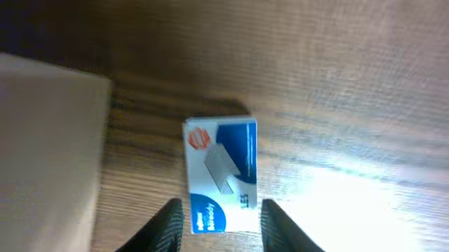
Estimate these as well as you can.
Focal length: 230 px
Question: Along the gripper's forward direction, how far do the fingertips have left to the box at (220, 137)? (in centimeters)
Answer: 1.2 cm.

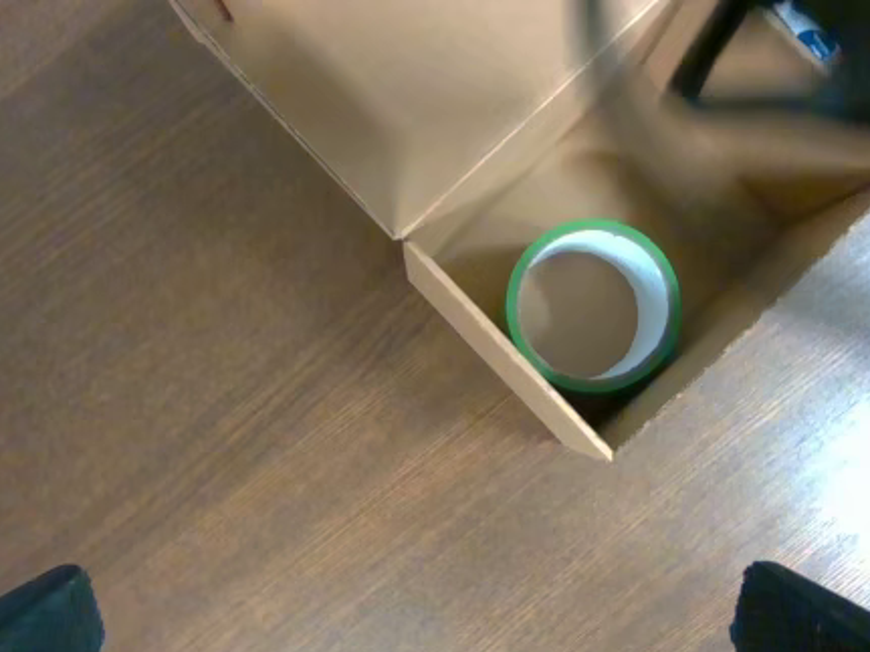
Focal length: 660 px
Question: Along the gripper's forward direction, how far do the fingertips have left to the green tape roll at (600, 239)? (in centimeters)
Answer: 27.8 cm.

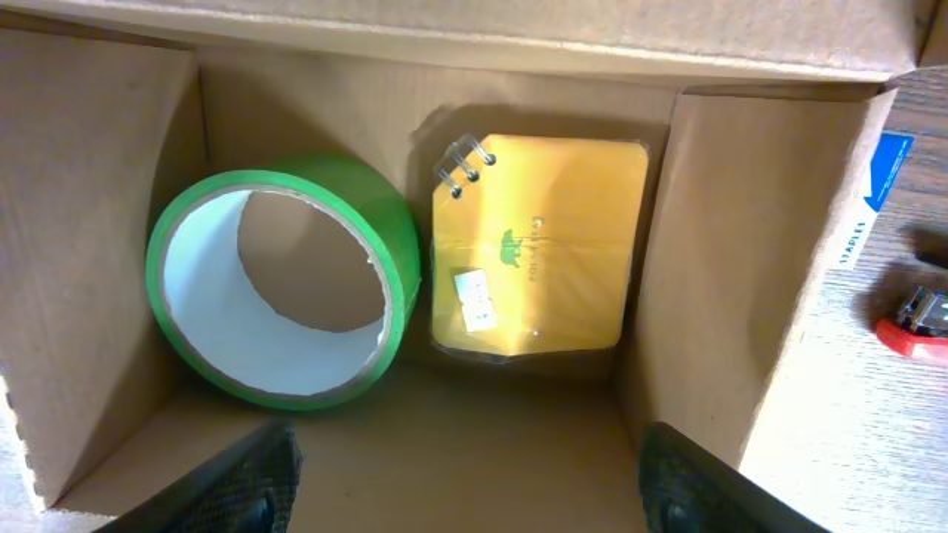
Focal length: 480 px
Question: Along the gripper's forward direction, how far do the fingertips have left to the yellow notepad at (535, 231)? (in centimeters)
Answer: 9.5 cm.

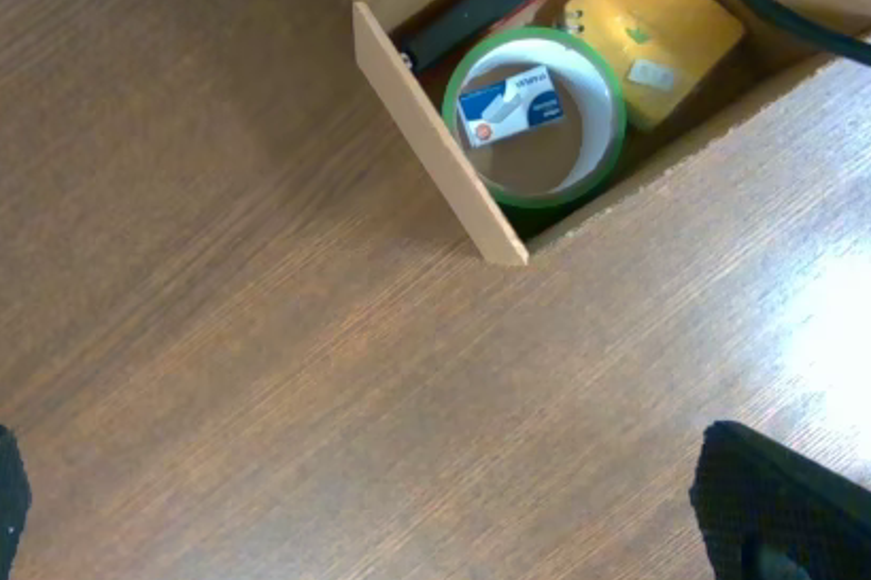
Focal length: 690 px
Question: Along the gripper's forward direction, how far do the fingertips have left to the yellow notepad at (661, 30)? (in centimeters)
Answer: 30.0 cm.

